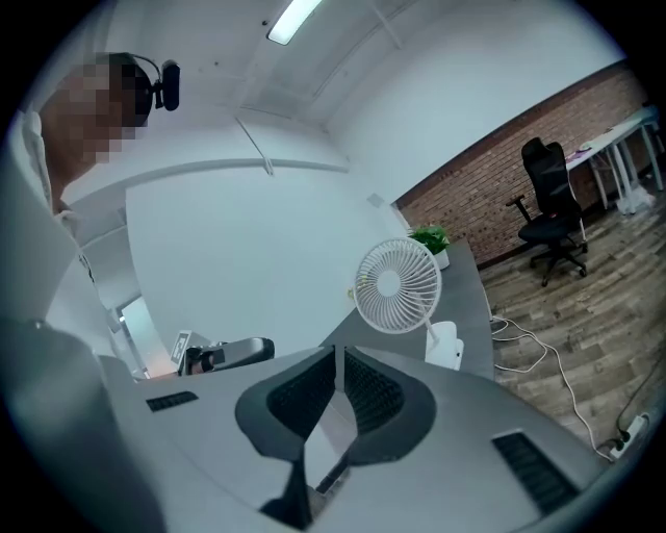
Depth of the surface at [330, 297] from the viewer, in centimeters? Reply in plain English.
Answer:
Roughly 105.1 cm from the viewpoint.
Depth of the surface at [408, 269] from the viewer, in centimeters? Reply in plain English.
Answer:
Roughly 21.5 cm from the viewpoint.
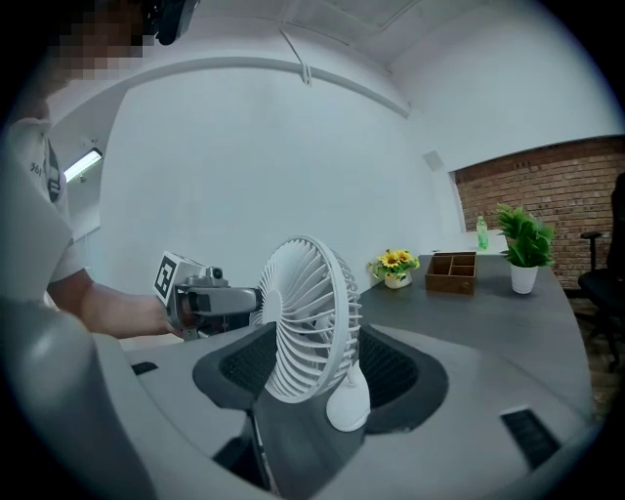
Depth of the surface at [210, 172] from the viewer, in centimeters? Reply in plain English.
Answer:
Roughly 41.8 cm from the viewpoint.
Depth of the surface at [378, 122] from the viewer, in centimeters? Reply in plain English.
Answer:
Roughly 86.2 cm from the viewpoint.
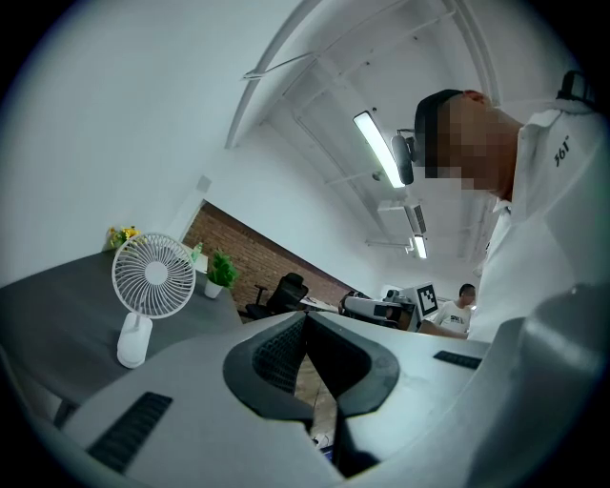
Depth of the surface at [281, 196] from the viewer, in centimeters? Reply in plain English.
Answer:
Roughly 246.4 cm from the viewpoint.
Depth of the surface at [277, 159] from the viewer, in centimeters? Reply in plain English.
Answer:
Roughly 231.3 cm from the viewpoint.
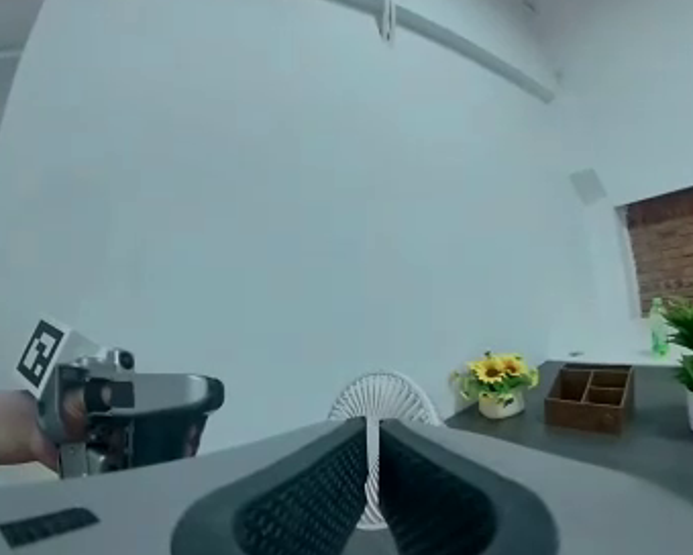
Depth of the surface at [532, 303] from the viewer, in centimeters? Reply in plain English.
Answer:
Roughly 111.7 cm from the viewpoint.
Depth of the surface at [510, 421] from the viewer, in centimeters? Reply in plain English.
Answer:
Roughly 72.4 cm from the viewpoint.
